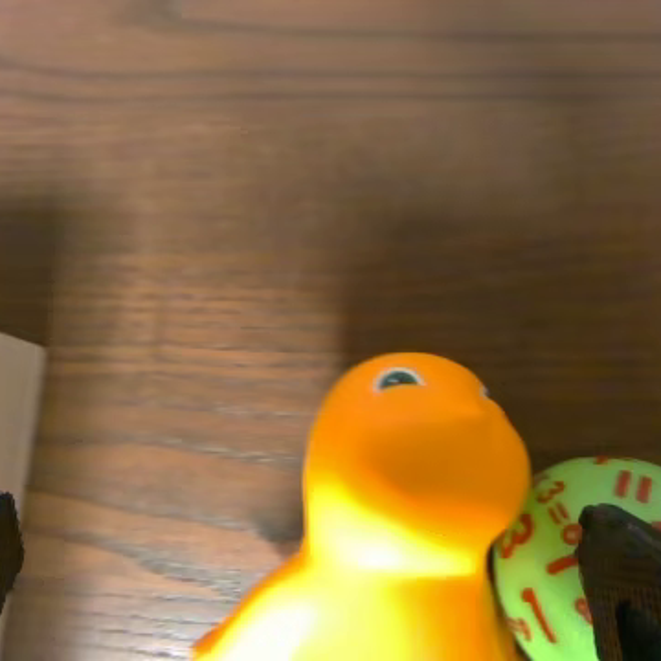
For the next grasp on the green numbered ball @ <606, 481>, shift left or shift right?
Right
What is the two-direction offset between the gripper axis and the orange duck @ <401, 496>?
Right: 0.027 meters, down: 0.029 meters
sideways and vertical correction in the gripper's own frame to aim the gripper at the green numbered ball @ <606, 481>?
Right: 0.081 meters, down: 0.029 meters
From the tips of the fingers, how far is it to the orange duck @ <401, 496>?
0.060 meters
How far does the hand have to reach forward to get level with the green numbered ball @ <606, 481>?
0.052 meters
